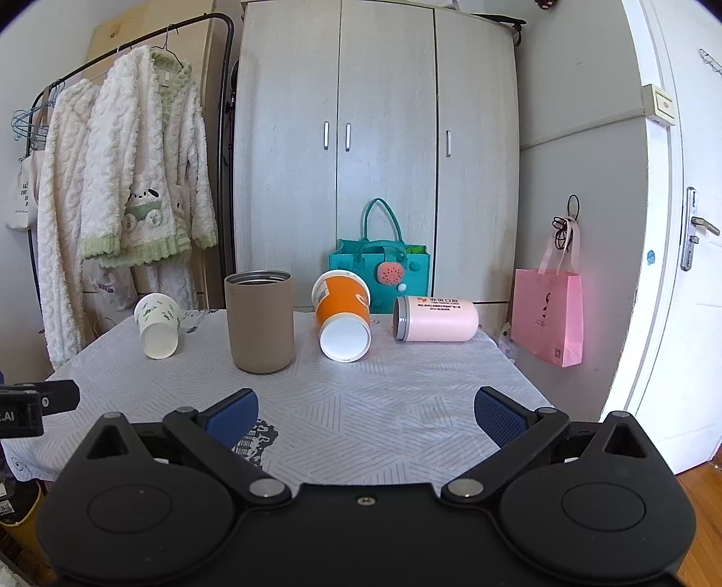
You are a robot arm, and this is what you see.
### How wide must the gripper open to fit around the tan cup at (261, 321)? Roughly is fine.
3 inches

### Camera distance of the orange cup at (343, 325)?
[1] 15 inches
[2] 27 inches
[1] 15 inches

